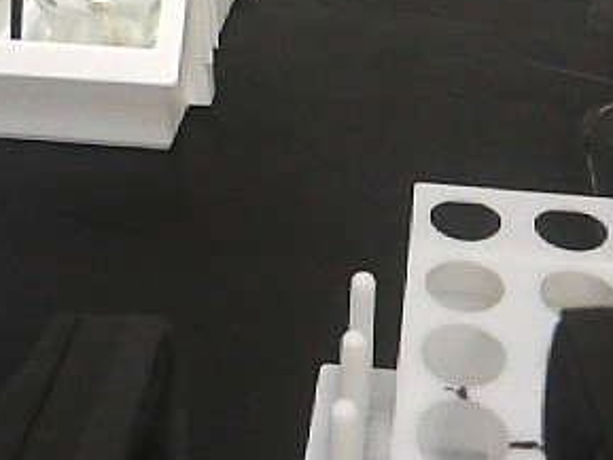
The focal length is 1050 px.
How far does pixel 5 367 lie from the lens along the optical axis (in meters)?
0.426

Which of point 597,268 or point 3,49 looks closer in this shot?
point 597,268

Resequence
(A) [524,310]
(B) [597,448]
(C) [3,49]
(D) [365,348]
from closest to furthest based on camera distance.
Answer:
1. (B) [597,448]
2. (A) [524,310]
3. (D) [365,348]
4. (C) [3,49]

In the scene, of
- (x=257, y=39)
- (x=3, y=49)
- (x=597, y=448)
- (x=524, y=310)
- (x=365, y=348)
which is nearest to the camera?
(x=597, y=448)

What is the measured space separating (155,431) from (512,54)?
54.7 cm

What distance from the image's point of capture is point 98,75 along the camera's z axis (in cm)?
48.9

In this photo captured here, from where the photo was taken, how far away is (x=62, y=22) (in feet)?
1.876

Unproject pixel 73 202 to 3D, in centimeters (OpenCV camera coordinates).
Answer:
(-11.0, -1.3, 50.8)

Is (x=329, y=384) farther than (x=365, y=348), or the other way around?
(x=329, y=384)

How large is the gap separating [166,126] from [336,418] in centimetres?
25.4

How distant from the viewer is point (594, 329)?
0.353 ft

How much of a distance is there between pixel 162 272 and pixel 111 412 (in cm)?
37.3

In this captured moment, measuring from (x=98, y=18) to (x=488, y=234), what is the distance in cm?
32.0

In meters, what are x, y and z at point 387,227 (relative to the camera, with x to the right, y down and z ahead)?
(0.038, -0.001, 0.491)

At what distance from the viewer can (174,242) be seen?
19.07 inches

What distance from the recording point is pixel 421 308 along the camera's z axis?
0.309 metres

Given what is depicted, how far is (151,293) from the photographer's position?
0.459 meters

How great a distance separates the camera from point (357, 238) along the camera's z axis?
19.09 inches

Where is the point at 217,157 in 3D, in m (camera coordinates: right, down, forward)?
(-0.045, -0.036, 0.535)

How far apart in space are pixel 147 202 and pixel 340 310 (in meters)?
0.117

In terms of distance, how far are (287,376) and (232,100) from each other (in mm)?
205

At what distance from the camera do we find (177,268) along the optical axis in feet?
1.543

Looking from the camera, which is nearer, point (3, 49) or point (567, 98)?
point (3, 49)
